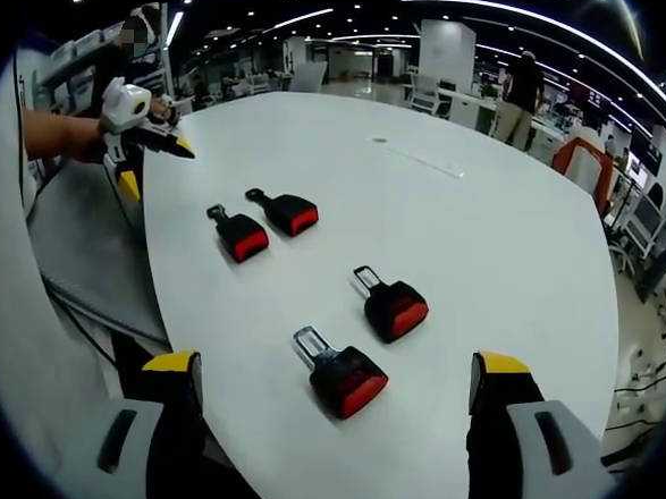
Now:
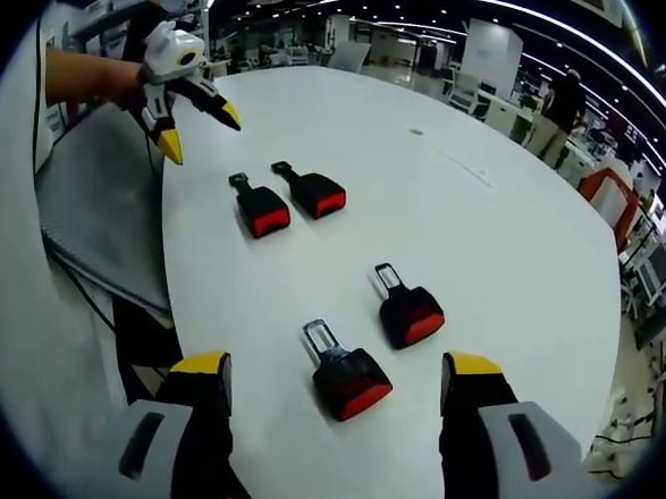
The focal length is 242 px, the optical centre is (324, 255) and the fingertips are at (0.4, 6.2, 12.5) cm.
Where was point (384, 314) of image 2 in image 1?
[368, 312]
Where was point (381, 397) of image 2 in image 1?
[379, 390]
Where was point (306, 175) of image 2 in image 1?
[278, 197]
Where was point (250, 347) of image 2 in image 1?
[242, 359]
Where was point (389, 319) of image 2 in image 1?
[374, 315]
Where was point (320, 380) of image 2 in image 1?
[317, 382]
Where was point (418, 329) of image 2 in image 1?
[403, 320]
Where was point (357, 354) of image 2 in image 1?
[348, 352]
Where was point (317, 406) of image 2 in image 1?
[317, 407]
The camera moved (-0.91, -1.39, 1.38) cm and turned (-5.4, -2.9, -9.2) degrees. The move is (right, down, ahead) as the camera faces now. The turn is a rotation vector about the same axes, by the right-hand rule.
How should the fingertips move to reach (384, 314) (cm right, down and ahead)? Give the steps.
In image 1: (368, 312)
Lens distortion: small
Without the rotation = (368, 312) rotated by (5.4, 2.9, 9.2) degrees = (372, 296)
Shift in y = 296 - 314 = -18 px
Pixels from centre = 296 - 255 = 41 px
Depth = (focal length × move down - pixels from centre × move ahead) / shift = (242 × (-1.39) - 41 × 1.38) / (-18) = (-336.38 - 56.58) / (-18) = -392.96 / (-18) = 21.8 cm
Right of the camera ≈ 5.6 cm
Down from the camera ≈ 5.6 cm
From the fingertips = (right, down, depth) - fingertips = (5.6, 5.6, 21.8) - (0.4, 6.2, 12.5) = (5.2, -0.6, 9.3) cm
Would the fingertips close on that exact spot? no
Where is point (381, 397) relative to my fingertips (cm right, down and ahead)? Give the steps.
In image 1: (379, 390)
Lens distortion: too large to triangulate
Depth by eye ≈ 16.0 cm
Right of the camera ≈ 4.5 cm
Down from the camera ≈ 11.0 cm
From the fingertips = (right, down, depth) - fingertips = (4.5, 11.0, 16.0) - (0.4, 6.2, 12.5) = (4.1, 4.8, 3.5) cm
Would the fingertips close on that exact spot? no
